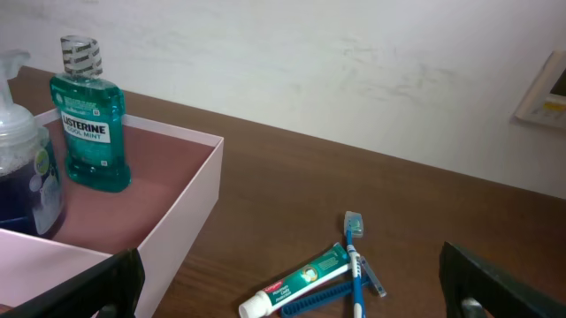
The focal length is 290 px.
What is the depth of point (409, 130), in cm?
59.7
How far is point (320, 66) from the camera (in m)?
0.569
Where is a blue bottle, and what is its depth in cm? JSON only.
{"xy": [21, 180], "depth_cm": 23.3}
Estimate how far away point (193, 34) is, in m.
0.582
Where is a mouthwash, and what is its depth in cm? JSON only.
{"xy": [88, 124], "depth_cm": 30.7}
